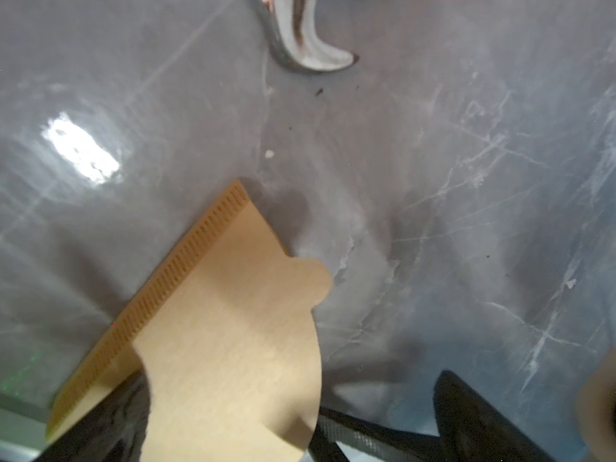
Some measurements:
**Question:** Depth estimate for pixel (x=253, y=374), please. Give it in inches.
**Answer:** ~4 inches.

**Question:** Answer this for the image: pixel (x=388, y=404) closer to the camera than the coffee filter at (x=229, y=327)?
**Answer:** No.

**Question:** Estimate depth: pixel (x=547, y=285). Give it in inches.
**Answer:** ~6 inches.

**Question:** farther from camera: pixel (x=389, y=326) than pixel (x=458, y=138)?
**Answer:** Yes.

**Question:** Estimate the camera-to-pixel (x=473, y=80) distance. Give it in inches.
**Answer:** ~4 inches.

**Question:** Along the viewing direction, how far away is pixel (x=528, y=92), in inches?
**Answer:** ~4 inches.

